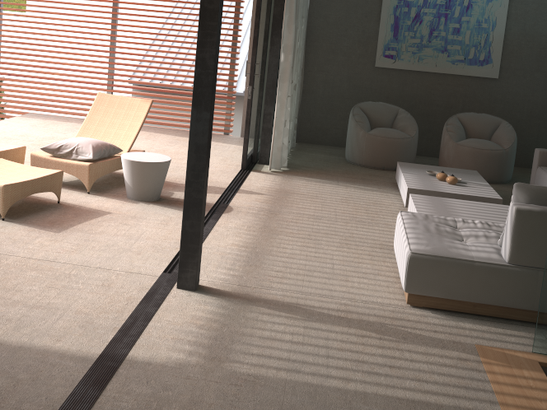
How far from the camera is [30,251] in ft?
16.8

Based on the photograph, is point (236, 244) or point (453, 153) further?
point (453, 153)

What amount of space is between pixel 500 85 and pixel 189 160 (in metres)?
7.12

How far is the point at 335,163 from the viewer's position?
9.50 metres

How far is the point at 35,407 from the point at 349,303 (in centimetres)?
218

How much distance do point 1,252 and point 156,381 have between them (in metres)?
2.07

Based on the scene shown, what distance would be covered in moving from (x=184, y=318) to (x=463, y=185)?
424cm

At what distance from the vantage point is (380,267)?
5551mm

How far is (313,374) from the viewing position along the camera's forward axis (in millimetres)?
3805

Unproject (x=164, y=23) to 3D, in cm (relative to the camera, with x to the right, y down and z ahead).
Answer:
(-165, -273, 1071)

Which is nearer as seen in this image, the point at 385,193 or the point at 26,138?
the point at 385,193

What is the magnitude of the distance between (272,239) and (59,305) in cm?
208

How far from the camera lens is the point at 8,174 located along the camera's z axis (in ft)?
20.1

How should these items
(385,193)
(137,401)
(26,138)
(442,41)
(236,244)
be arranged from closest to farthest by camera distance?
(137,401) → (236,244) → (385,193) → (26,138) → (442,41)

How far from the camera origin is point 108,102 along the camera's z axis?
25.3 feet

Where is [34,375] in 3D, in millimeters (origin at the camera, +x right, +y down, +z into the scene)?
(-1131, 802, 3499)

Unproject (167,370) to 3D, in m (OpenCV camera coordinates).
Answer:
(-0.52, 0.80, 3.66)

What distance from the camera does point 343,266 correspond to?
5497 mm

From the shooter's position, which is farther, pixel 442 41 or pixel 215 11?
pixel 442 41

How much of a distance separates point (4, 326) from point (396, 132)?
252 inches

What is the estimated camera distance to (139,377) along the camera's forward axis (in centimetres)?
356

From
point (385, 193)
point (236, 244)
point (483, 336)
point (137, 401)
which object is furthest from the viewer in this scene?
point (385, 193)

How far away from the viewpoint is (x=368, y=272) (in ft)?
17.8
